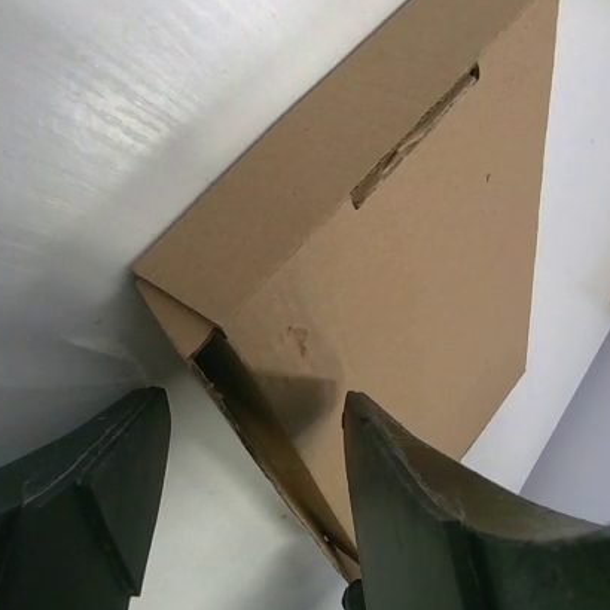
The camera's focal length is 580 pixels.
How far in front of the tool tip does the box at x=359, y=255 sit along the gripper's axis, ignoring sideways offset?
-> 19 mm
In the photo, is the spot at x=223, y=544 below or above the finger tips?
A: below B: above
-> A
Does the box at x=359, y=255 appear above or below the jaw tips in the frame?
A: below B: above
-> B
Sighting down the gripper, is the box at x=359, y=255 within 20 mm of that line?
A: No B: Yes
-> A
